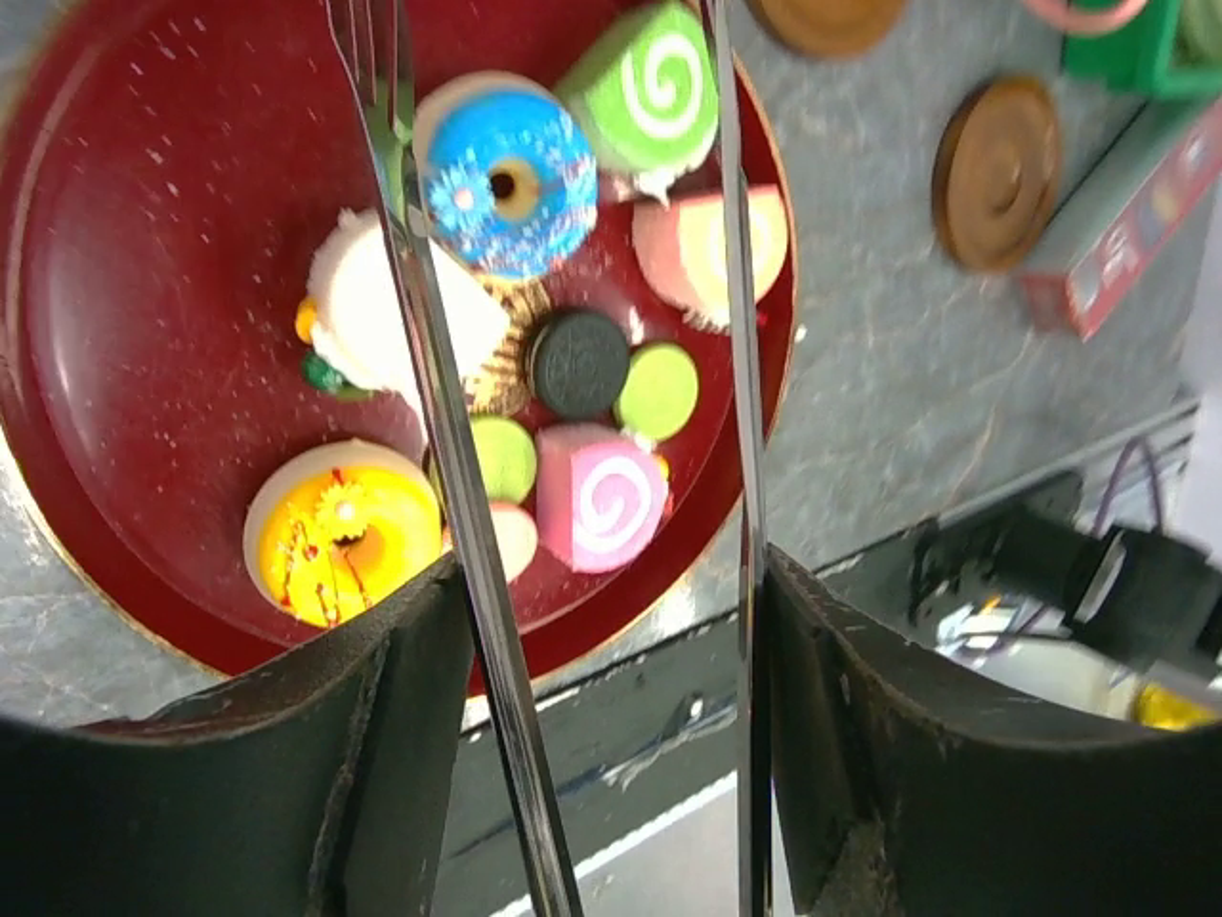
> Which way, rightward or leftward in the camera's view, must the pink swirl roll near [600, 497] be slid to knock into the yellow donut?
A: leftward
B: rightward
A: leftward
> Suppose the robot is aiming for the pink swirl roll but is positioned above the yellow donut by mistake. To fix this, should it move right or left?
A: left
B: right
B: right
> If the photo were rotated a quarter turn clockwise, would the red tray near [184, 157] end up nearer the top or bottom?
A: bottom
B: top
B: top
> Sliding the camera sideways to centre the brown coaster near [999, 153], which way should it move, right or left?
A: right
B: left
A: right
